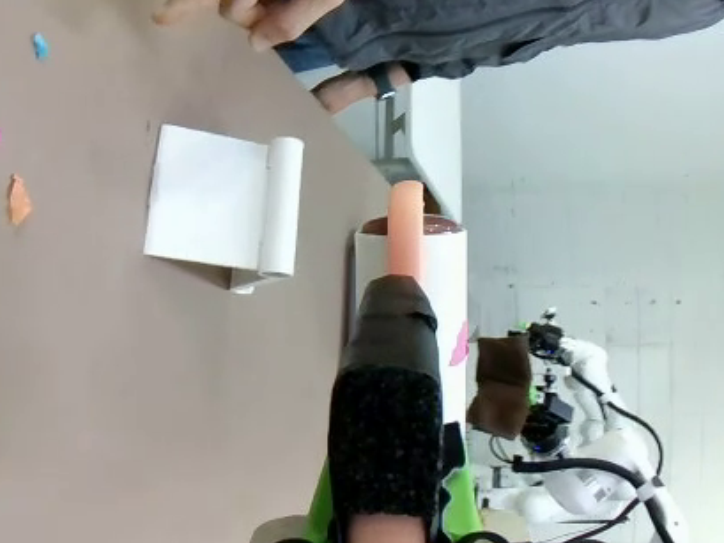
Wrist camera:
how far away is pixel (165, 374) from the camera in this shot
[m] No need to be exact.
The camera is 0.46 meters from pixel (165, 374).
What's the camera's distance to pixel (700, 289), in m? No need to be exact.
The camera is 3.57 meters from pixel (700, 289).
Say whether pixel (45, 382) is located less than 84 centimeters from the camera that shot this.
Yes.
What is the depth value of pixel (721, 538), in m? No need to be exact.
About 3.21 meters from the camera.
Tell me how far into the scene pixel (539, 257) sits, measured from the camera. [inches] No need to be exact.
Roughly 155 inches from the viewpoint.
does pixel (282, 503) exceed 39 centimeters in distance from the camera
Yes.
